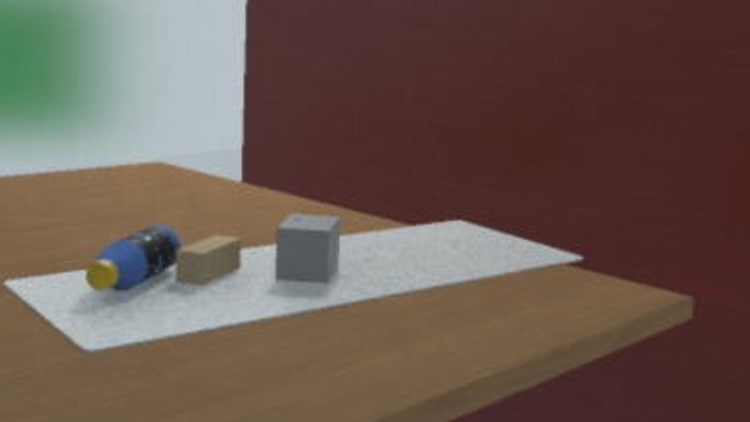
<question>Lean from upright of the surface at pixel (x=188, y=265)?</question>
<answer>0°</answer>
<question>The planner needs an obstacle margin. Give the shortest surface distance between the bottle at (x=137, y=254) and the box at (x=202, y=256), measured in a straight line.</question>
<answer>14 mm</answer>
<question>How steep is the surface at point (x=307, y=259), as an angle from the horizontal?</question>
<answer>90°</answer>
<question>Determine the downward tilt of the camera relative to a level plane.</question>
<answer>12°</answer>
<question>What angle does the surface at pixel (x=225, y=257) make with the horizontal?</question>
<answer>89°</answer>
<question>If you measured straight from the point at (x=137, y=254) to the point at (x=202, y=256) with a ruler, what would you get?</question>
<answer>74 mm</answer>
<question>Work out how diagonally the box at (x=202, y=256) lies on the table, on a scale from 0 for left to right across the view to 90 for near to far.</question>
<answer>68°</answer>
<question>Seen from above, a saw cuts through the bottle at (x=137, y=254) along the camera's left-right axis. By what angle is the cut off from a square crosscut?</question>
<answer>14°</answer>
